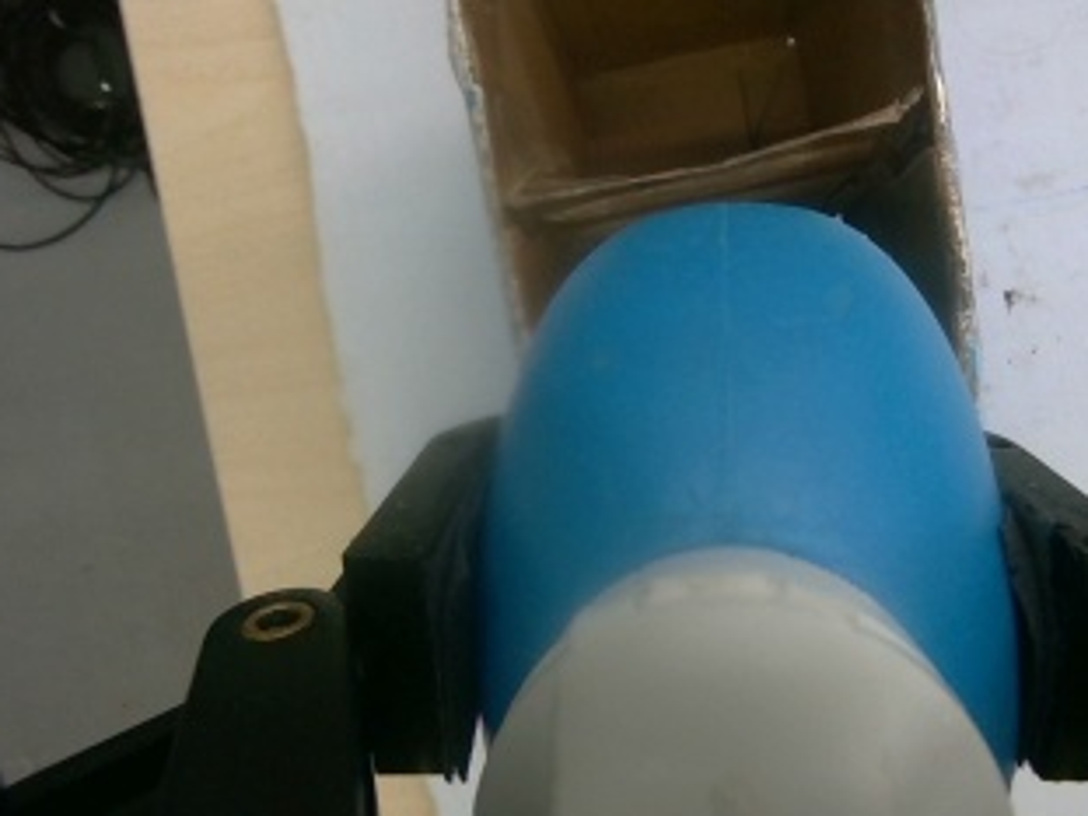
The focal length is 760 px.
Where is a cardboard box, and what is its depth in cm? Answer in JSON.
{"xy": [652, 103], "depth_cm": 33.1}
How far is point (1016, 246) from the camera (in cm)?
32.7
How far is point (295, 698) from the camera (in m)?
0.060
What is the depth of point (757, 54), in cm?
32.6
